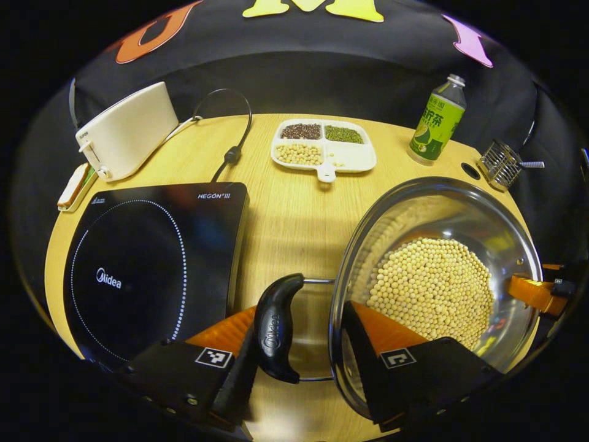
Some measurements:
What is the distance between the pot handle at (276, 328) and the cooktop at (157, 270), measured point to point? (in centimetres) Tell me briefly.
Best guess: 11 cm.
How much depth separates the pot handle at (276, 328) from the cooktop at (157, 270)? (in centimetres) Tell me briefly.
Roughly 3 cm farther from the camera.
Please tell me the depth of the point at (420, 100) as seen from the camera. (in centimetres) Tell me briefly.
It's about 37 cm away.
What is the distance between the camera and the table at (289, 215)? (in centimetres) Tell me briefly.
21 cm, roughly.
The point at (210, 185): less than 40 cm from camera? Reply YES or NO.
YES
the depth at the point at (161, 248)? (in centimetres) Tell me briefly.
The depth is 14 cm.
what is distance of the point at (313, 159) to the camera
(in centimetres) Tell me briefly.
About 25 cm from the camera.
